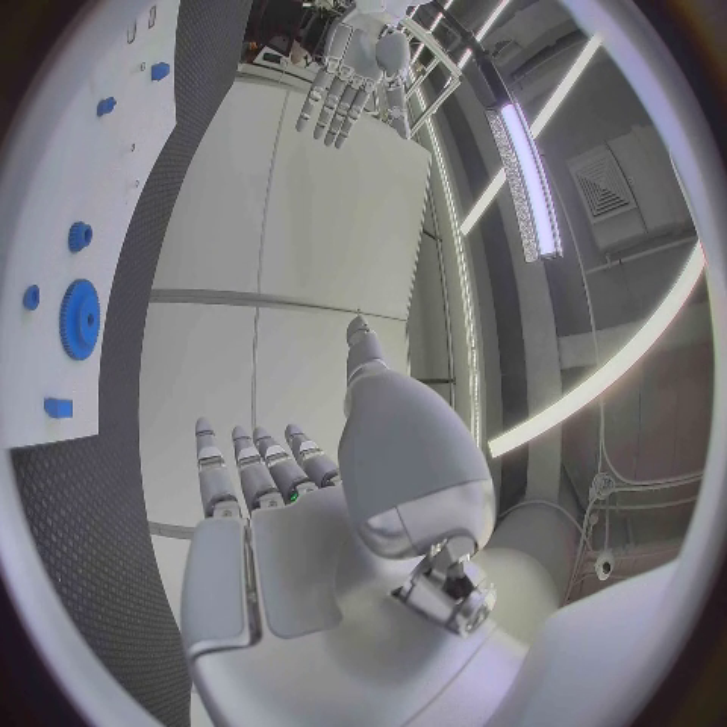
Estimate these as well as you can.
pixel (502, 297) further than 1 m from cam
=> yes
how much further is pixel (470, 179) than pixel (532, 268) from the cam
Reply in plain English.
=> Subtracting the depth of pixel (532, 268) from that of pixel (470, 179) gives 0.40 m.
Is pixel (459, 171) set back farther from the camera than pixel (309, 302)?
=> yes
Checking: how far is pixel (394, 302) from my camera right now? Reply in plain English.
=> Judging by eye, pixel (394, 302) is 1.10 m from the camera.
